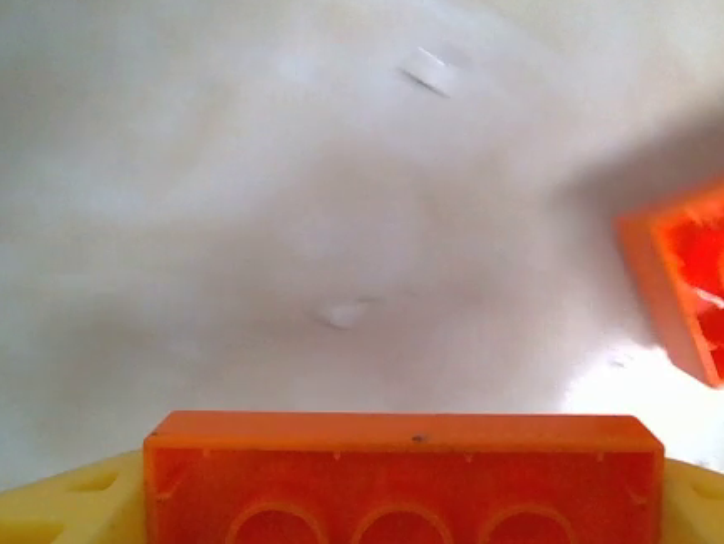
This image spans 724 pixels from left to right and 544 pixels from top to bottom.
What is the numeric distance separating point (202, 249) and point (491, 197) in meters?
0.060

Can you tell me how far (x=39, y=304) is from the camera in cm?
13.8

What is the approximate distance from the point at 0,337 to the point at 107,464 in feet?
0.219

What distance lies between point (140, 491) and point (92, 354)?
2.54 inches

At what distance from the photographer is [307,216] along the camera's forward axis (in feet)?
0.439

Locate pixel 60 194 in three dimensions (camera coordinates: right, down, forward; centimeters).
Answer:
(-6.1, -1.6, 13.5)

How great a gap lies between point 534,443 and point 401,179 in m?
0.069

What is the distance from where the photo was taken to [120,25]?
131mm

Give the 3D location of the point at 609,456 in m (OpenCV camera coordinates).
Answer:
(0.029, 0.022, 0.076)

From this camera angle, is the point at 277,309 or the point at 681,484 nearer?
the point at 681,484

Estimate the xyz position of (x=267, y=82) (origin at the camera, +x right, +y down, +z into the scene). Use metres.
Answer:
(-0.019, -0.038, 0.131)

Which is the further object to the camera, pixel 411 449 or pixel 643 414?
pixel 643 414

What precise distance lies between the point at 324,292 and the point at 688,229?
0.231ft

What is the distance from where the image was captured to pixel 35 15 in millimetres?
132

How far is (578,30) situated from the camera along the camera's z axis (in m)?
0.127

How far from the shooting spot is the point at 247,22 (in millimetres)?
130

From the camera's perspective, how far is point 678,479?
0.264 feet

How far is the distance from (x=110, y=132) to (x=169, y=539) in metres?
0.085

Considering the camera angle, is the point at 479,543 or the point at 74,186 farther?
the point at 74,186

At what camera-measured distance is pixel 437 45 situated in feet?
0.422

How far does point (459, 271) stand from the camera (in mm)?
134
